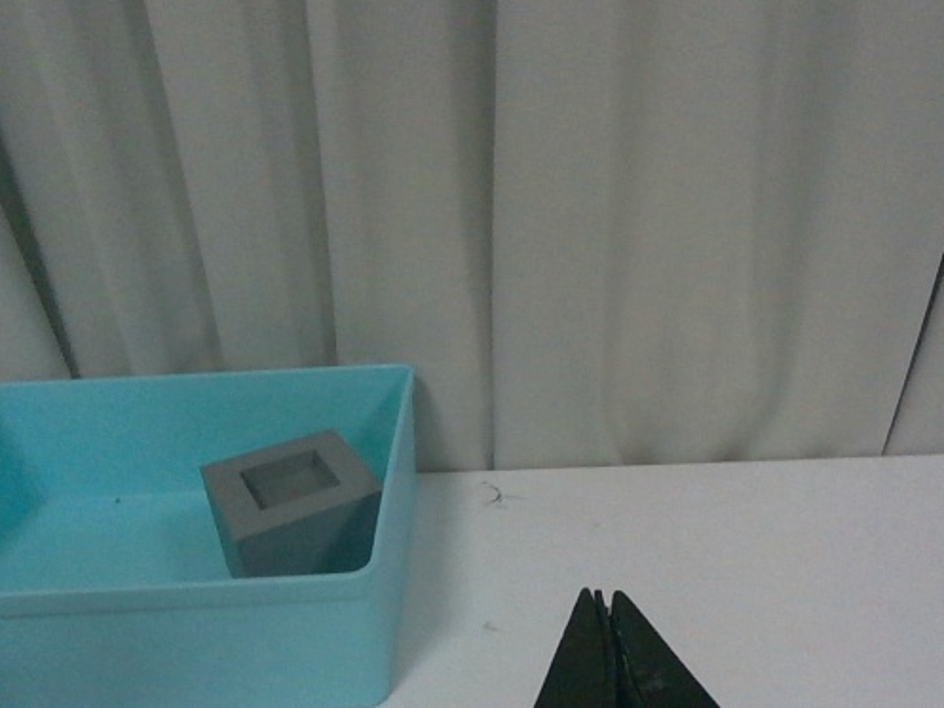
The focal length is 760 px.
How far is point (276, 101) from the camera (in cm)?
46.3
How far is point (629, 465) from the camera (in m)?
0.623
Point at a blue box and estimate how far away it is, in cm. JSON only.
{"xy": [69, 551], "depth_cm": 54.0}
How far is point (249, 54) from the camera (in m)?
0.444
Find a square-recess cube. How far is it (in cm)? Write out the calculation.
Pixel: (293, 503)
Edges: (218, 534), (381, 489)
Span in pixels = √((381 - 218)² + (534 - 489)²) = 169 px
Physical span ≈ 9.7 cm
Distance from the camera = focal length × physical span / span in pixels = 760 × 9.7 / 169 = 43.6 cm
